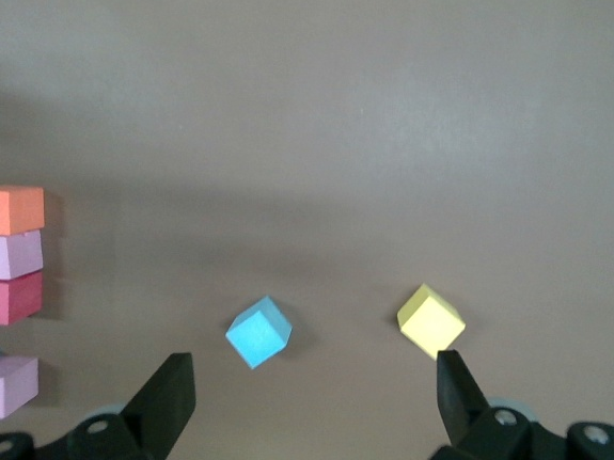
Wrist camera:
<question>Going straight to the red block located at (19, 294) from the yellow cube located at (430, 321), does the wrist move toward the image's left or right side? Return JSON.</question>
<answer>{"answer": "left"}</answer>
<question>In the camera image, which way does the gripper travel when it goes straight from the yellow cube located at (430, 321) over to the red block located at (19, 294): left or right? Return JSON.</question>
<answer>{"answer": "left"}</answer>
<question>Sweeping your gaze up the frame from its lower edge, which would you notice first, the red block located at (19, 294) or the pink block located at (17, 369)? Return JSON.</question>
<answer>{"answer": "the pink block"}</answer>
